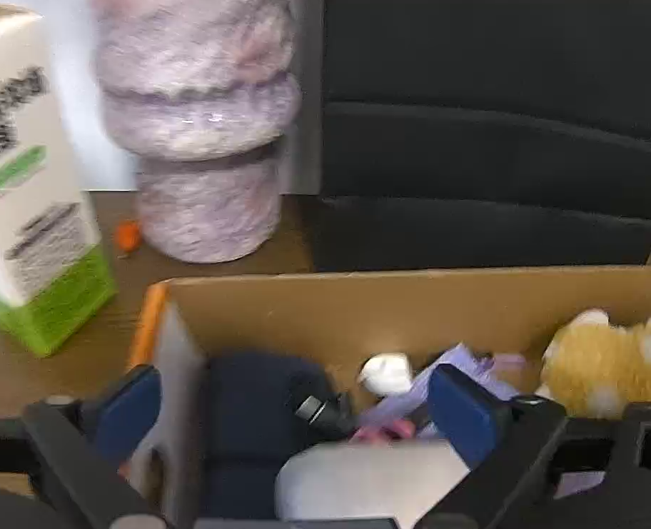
The camera depth at the point at 277,98 is 30.8 centimetres.
The camera's distance to the point at 387,318 is greater than its distance to the point at 503,502 by 22.2 centimetres.
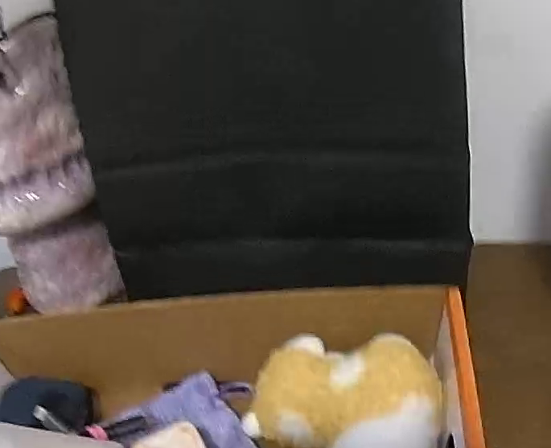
The camera depth at the point at 324,297 is 32.9 centimetres.
The camera's distance to the point at 242,384 is greater than its distance to the point at 400,396 by 9.2 centimetres.
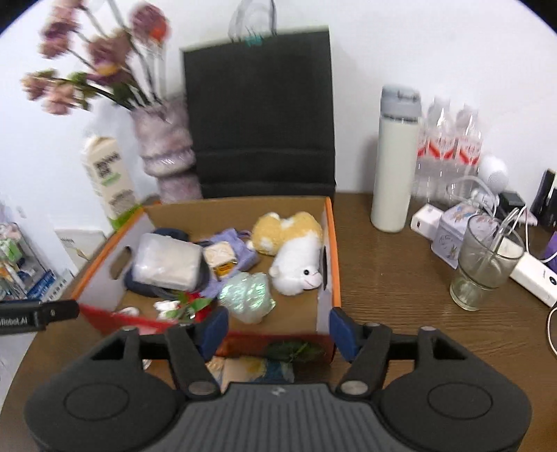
The camera depth at the point at 346,326 is 10.2 centimetres.
The camera's distance to the point at 199,43 is greater than its distance to the point at 355,396 by 31.9 centimetres.
